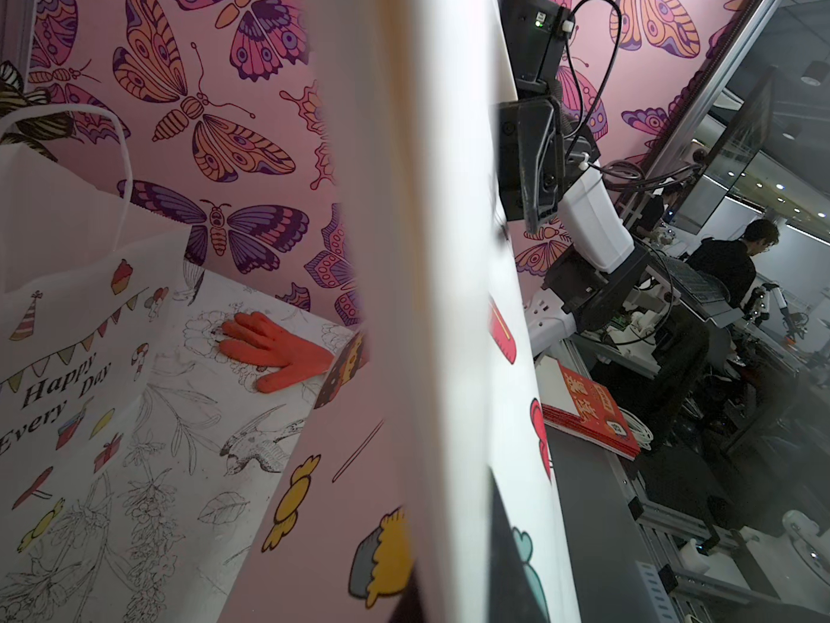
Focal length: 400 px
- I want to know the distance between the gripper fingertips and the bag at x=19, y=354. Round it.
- about 0.30 m
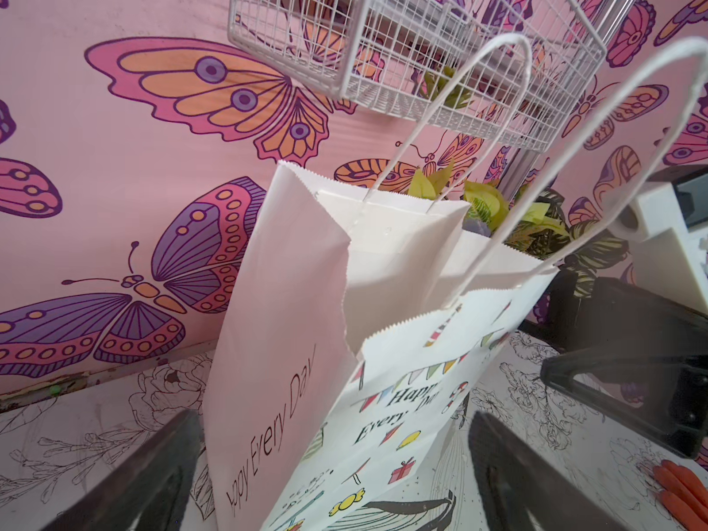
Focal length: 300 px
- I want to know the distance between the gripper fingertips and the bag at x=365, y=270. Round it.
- about 0.16 m
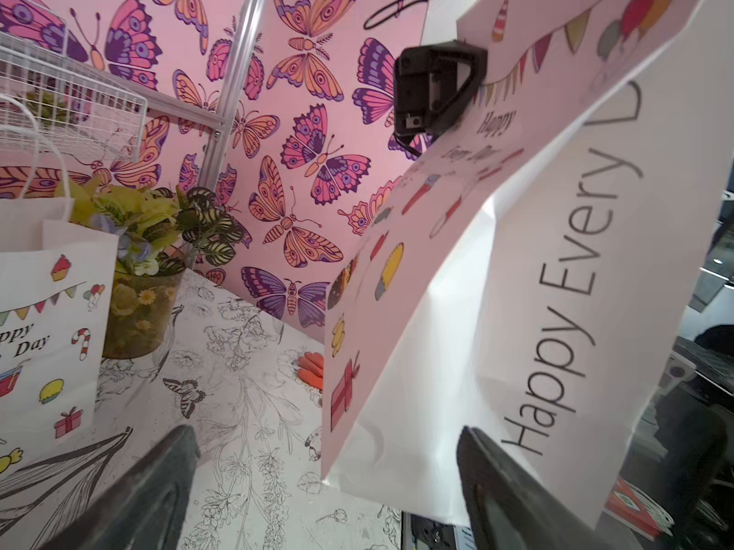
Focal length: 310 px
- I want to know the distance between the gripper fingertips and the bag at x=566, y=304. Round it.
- about 0.11 m
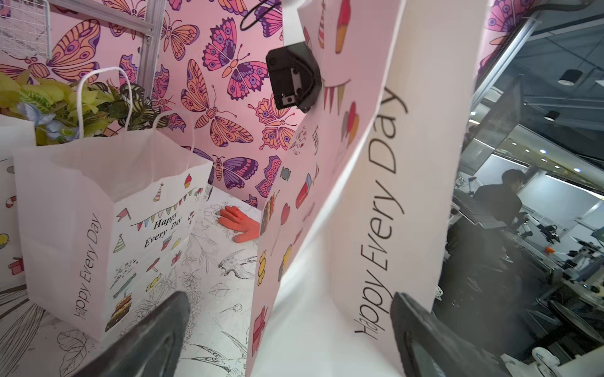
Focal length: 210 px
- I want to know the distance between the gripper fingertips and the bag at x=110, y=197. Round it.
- about 0.27 m
